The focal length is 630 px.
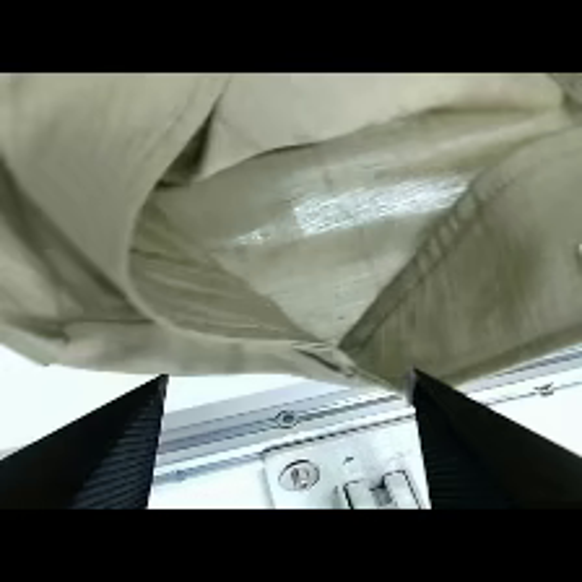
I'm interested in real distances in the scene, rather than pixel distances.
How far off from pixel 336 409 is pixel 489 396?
77 mm

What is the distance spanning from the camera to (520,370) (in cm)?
29.9

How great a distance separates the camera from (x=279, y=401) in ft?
0.947

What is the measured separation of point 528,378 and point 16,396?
23.6 cm

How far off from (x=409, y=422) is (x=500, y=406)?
0.170 feet

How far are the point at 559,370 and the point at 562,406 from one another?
1.10 inches

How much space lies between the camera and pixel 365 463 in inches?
11.94

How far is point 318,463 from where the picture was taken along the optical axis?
298mm

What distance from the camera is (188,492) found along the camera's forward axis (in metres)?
0.311

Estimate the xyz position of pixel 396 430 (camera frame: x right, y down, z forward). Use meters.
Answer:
(0.059, 0.061, 0.296)

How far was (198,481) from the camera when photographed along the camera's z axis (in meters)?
0.305

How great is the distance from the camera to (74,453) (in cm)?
8.5

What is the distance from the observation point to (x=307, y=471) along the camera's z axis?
29.9 cm

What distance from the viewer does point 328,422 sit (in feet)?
0.961

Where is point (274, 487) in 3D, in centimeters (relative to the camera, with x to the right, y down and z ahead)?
(0.1, 9.0, 30.1)

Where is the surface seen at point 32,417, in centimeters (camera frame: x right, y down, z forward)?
(-10.4, 5.0, 27.2)

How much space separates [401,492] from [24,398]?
17.9cm

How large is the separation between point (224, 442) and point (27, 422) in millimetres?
88
